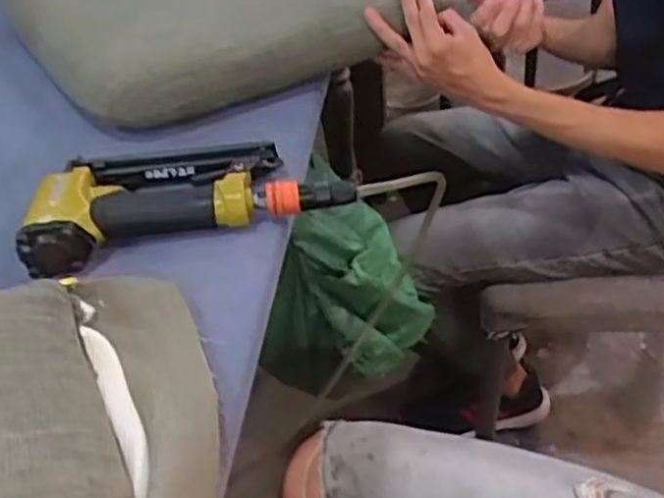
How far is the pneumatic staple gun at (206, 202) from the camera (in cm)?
65.4
